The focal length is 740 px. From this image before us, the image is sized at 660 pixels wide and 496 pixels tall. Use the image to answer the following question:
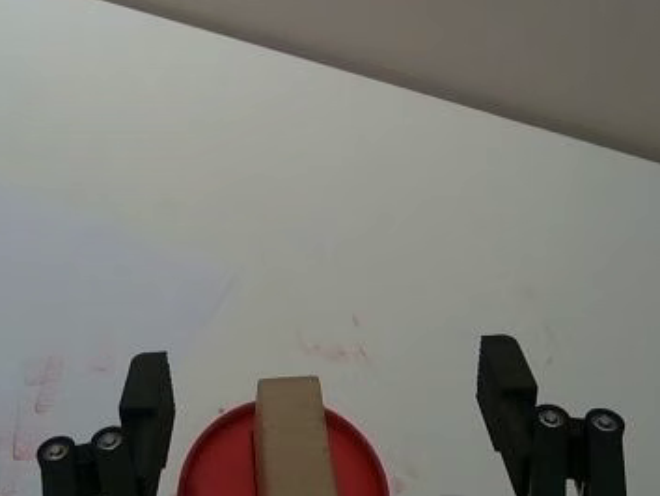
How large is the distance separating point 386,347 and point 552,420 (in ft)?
0.436

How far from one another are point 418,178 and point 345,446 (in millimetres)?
147

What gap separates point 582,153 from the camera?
1.236 feet

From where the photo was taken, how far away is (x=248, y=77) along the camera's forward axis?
37.9cm

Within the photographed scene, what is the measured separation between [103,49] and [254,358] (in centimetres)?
20.4

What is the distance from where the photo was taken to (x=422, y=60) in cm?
39.0

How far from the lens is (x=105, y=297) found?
279 mm

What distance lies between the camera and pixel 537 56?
37.1cm

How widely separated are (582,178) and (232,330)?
196 millimetres

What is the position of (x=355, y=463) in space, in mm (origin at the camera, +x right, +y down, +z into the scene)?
(8, 69, 243)

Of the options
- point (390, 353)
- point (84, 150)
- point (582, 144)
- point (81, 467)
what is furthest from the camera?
point (582, 144)

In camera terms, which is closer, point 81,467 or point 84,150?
point 81,467

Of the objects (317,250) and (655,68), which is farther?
(655,68)

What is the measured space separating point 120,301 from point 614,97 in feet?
0.866

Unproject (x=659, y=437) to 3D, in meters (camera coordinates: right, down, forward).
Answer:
(0.124, 0.071, 0.287)

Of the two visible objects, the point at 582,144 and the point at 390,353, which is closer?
the point at 390,353

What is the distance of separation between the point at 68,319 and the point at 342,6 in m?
0.218

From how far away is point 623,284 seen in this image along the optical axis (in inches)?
12.93

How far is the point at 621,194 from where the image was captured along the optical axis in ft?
1.191

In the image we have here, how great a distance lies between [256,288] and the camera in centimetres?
29.3

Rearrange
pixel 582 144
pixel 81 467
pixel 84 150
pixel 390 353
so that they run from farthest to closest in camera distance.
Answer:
pixel 582 144 → pixel 84 150 → pixel 390 353 → pixel 81 467

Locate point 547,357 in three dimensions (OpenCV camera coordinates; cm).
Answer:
(8.6, 4.3, 29.8)

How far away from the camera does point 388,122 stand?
1.219 ft
